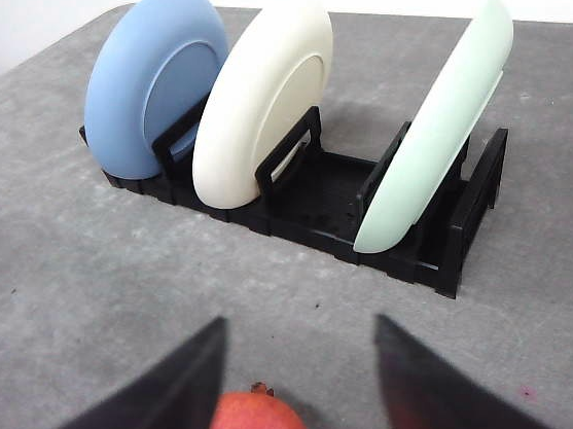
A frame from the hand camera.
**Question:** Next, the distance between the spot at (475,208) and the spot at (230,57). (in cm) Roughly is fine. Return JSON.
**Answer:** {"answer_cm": 20}

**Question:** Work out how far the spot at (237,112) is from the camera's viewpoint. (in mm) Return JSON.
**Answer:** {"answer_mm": 334}

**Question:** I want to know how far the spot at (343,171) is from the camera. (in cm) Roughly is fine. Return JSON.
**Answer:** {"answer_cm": 48}

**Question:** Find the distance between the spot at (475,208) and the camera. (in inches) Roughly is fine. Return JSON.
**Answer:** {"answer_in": 13}

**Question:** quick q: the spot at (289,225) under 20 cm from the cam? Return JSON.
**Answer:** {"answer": false}

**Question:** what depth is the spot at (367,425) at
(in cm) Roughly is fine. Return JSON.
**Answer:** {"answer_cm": 30}

